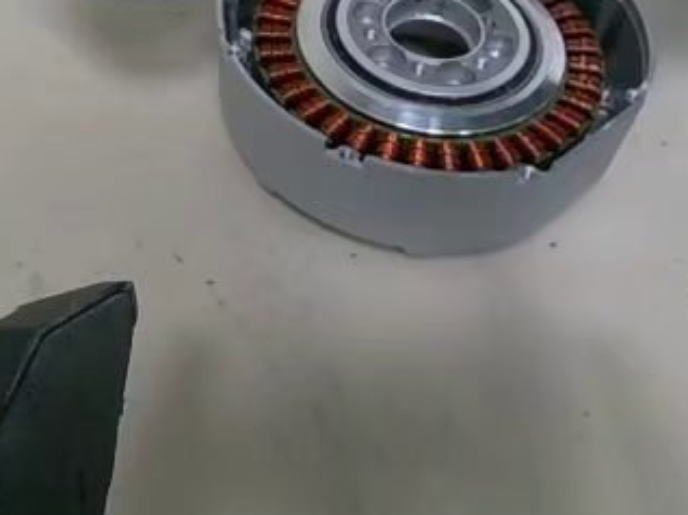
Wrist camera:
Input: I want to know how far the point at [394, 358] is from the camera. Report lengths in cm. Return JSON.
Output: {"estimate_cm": 15.6}
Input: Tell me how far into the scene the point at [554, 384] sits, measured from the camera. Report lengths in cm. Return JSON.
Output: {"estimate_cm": 15.9}
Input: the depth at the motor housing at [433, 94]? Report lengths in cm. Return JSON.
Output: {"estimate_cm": 16.4}
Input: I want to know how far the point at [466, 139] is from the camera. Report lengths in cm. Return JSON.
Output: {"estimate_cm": 16.0}
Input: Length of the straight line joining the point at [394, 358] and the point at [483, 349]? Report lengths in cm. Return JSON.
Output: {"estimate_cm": 1.7}
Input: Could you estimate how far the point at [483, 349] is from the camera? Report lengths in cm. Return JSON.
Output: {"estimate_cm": 16.0}
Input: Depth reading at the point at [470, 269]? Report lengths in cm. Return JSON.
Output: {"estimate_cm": 16.9}
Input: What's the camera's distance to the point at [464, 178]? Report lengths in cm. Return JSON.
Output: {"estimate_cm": 14.9}
